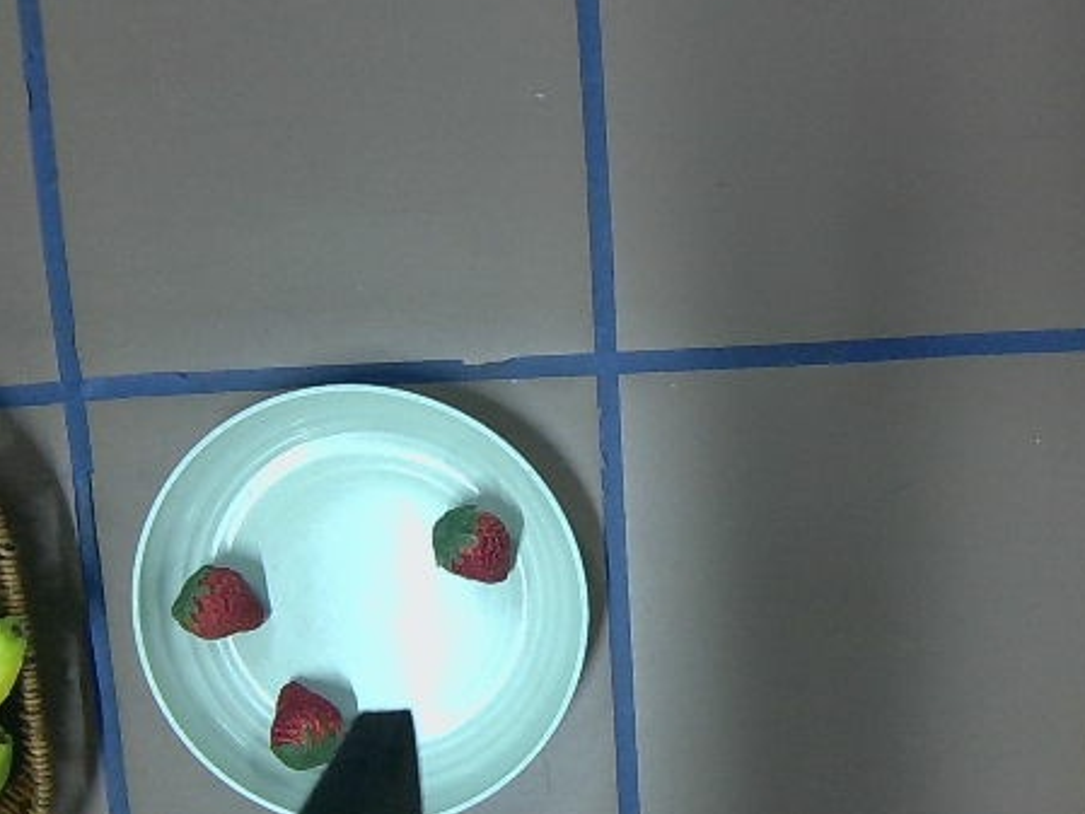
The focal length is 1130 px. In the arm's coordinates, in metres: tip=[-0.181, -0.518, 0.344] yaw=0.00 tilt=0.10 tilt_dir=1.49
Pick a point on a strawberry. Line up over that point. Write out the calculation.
Strawberry: at (474, 547)
Going straight down, the gripper lands at: (712, 461)
Error right in the picture ≈ -0.101 m
Error up in the picture ≈ -0.032 m
Picture right, in the arm's axes = (cos(yaw), sin(yaw)) = (cos(0.00), sin(0.00)) = (1.000, 0.000)
Picture up, in the arm's axes = (-sin(yaw), cos(yaw)) = (0.000, 1.000)
Move = error right · picture right + error up · picture up = -0.101 · (1.000, 0.000) + (-0.032) · (0.000, 1.000) = (-0.101, -0.032) m
Target = tip + move = (-0.181, -0.518) + (-0.101, -0.032) = (-0.282, -0.550) m
Length of the move = √((-0.101)² + (-0.032)²) = 0.106 m
Lined up before the move (within 0.02 m)? 0.106 ≥ 0.02, so no
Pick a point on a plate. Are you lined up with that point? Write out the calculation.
Plate: at (320, 489)
Going straight down, the gripper lands at: (712, 461)
Error right in the picture ≈ -0.174 m
Error up in the picture ≈ -0.010 m
Picture right, in the arm's axes = (cos(yaw), sin(yaw)) = (cos(0.00), sin(0.00)) = (1.000, 0.000)
Picture up, in the arm's axes = (-sin(yaw), cos(yaw)) = (0.000, 1.000)
Move = error right · picture right + error up · picture up = -0.174 · (1.000, 0.000) + (-0.010) · (0.000, 1.000) = (-0.174, -0.010) m
Target = tip + move = (-0.181, -0.518) + (-0.174, -0.010) = (-0.355, -0.528) m
Length of the move = √((-0.174)² + (-0.010)²) = 0.174 m
Lined up (within 0.02 m)? 0.174 ≥ 0.02, so no
